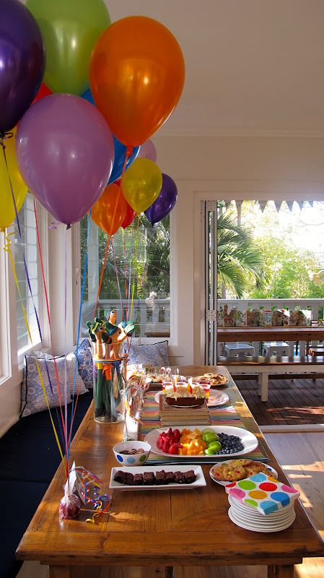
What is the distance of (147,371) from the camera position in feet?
9.43

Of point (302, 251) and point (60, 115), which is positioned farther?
point (302, 251)

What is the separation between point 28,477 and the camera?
221 cm

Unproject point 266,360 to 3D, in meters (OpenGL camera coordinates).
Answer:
(1.13, -0.77, -5.21)

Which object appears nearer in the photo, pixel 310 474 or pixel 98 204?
pixel 98 204

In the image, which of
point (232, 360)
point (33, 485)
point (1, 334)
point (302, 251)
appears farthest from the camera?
point (302, 251)

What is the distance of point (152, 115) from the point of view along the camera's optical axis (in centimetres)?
142

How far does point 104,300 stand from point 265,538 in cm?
318

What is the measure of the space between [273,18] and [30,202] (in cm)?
200

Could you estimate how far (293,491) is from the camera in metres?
1.33

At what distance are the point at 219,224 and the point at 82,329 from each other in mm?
3802

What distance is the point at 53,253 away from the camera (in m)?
3.96

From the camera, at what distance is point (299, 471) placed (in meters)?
3.23

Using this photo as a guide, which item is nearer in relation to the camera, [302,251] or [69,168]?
[69,168]

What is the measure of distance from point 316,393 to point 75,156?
4778mm

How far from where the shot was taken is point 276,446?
371 centimetres

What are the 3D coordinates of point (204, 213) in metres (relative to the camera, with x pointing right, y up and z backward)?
(0.37, 0.65, -4.19)

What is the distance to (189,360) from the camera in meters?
4.21

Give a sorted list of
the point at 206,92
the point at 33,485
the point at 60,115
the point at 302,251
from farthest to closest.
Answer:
1. the point at 302,251
2. the point at 206,92
3. the point at 33,485
4. the point at 60,115

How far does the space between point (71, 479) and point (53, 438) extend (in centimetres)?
124

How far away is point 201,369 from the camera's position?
308 centimetres

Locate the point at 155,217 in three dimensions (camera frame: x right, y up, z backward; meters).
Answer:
(-0.04, 0.42, -2.83)

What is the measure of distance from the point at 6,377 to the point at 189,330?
71.7 inches
